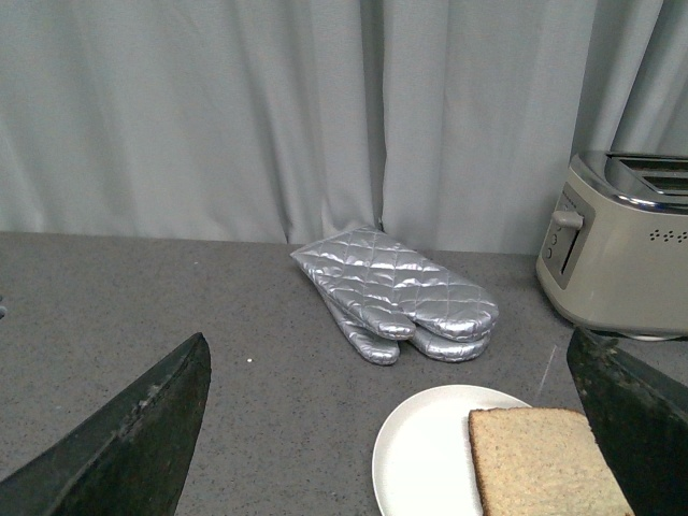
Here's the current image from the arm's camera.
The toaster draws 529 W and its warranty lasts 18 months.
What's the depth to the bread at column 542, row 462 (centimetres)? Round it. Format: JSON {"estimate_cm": 37}
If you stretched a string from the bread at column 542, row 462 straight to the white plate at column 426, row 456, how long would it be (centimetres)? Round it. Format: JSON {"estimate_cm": 10}
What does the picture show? A gripper's view of a table with bread on a white plate, silver oven mitts and a toaster in front of a curtain.
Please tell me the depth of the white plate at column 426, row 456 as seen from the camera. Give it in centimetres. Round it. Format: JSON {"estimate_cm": 39}
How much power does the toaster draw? 529 W
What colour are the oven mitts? Silver
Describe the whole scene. A dark grey tabletop holds a pair of quilted silver oven mitts, a white plate with bread on it, and a cream toaster at the right. A pale grey curtain hangs behind the table. Two dark gripper fingers reach in from the lower left and right edges.
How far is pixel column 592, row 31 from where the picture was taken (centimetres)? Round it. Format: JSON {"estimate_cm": 53}
